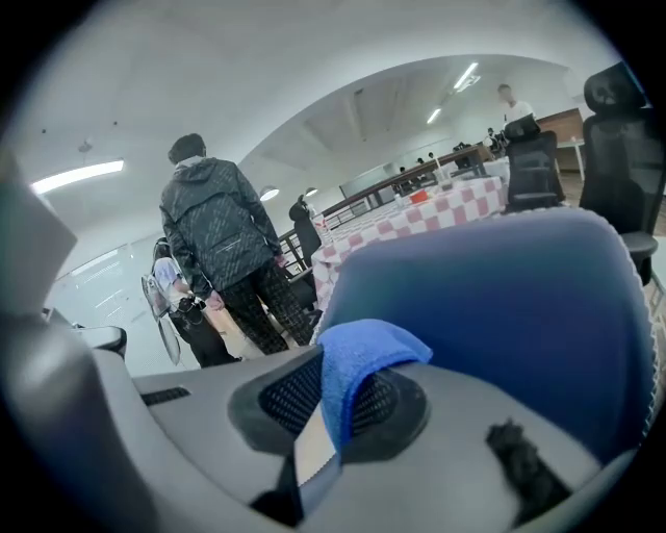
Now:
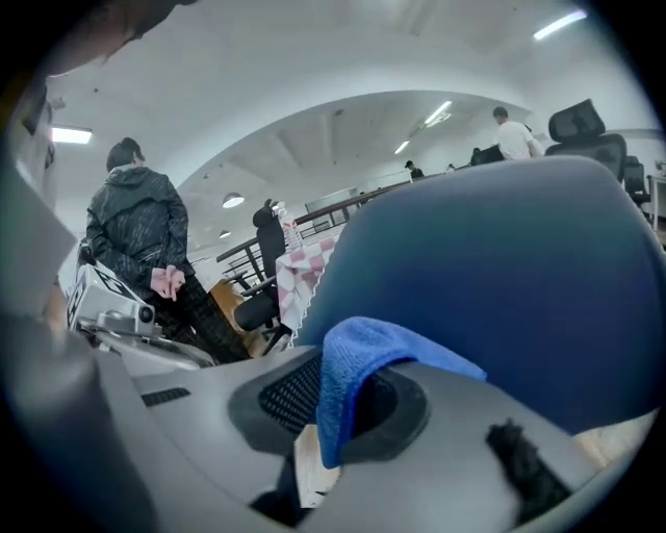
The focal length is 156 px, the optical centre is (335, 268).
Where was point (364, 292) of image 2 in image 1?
[346, 311]
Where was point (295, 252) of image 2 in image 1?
[326, 248]
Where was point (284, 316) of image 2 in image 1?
[321, 303]
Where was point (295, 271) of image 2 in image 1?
[328, 265]
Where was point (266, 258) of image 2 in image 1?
[305, 248]
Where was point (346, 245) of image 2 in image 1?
[339, 278]
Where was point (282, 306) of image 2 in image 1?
[319, 295]
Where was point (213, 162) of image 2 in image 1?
[245, 164]
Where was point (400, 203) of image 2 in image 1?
[366, 257]
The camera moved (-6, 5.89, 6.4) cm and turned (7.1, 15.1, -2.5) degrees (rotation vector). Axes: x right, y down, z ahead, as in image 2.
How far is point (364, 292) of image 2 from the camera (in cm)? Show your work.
Match in image 1: (346, 311)
Lens distortion: small
With the camera's turn undone = (346, 311) rotated by (-7.1, -15.1, 2.5) degrees = (302, 333)
Disparity in x = 302 − 364 = -62 px
Pixels from centre = 302 − 335 = -33 px
Depth = (focal length × move right − pixels from centre × move ahead) / disparity = (156 × (-6) − (-33) × 6.4) / (-62) = (-936 − (-211.2)) / (-62) = -724.8 / (-62) = 11.7 cm
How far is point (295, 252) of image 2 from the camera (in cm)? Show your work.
Match in image 1: (326, 248)
Lens distortion: small
With the camera's turn undone = (326, 248) rotated by (-7.1, -15.1, 2.5) degrees = (284, 266)
Disparity in y = 266 − 252 = 14 px
Pixels from centre = 266 − 268 = -2 px
Depth = (focal length × move down − pixels from centre × move ahead) / disparity = (156 × 5.89 − (-2) × 6.4) / 14 = (918.84 − (-12.8)) / 14 = 931.64 / 14 = 66.5 cm
